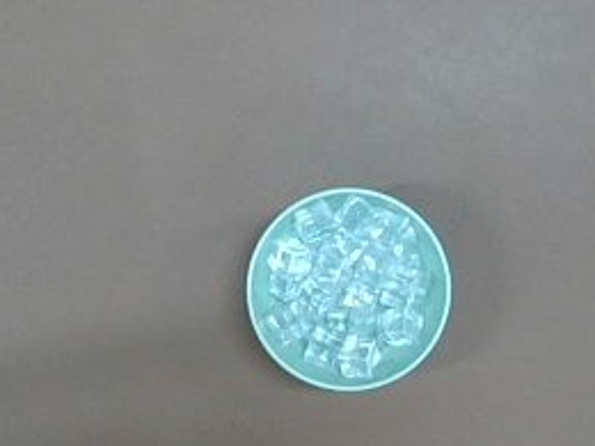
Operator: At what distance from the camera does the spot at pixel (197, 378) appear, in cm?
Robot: About 64.0 cm.
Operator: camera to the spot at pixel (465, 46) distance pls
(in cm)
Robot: About 61.5 cm.
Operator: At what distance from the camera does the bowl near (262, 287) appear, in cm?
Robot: About 59.6 cm.
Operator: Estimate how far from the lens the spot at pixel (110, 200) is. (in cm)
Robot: About 63.5 cm.
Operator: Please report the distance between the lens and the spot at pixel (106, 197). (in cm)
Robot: About 63.5 cm.
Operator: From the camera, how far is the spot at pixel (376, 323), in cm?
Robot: About 59.7 cm.
